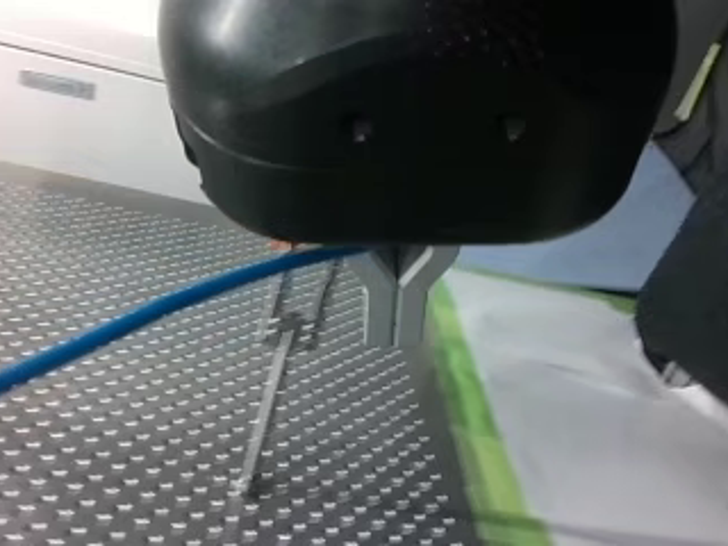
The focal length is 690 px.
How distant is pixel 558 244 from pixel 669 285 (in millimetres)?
172

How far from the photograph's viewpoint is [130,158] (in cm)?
124.3

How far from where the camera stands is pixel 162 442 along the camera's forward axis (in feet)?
1.421

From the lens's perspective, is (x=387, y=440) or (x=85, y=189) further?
(x=85, y=189)

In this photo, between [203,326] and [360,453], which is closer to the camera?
[360,453]

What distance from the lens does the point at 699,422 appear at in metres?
0.708

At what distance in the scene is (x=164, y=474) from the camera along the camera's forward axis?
40.9cm

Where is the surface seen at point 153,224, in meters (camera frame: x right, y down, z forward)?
(-0.222, -0.052, 0.724)

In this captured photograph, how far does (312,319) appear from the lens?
382mm

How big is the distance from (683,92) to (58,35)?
1064 millimetres

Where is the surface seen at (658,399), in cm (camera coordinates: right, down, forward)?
(31.0, 13.3, 73.7)

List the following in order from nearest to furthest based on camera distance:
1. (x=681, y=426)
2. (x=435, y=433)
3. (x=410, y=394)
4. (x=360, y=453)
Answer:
(x=360, y=453)
(x=435, y=433)
(x=410, y=394)
(x=681, y=426)

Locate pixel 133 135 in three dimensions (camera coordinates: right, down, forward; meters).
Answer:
(-0.410, -0.244, 1.227)

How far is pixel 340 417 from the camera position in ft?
1.668

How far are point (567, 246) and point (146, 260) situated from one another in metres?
0.598

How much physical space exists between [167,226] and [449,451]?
39.5 centimetres

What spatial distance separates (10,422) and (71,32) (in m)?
0.943

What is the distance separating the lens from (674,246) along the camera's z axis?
2.859 ft

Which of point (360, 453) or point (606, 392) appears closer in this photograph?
point (360, 453)

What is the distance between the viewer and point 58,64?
1156mm

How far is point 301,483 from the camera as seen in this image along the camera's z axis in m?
0.434

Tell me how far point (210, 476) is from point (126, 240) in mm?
332

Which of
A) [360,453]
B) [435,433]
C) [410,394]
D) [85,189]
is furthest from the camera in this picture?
[85,189]
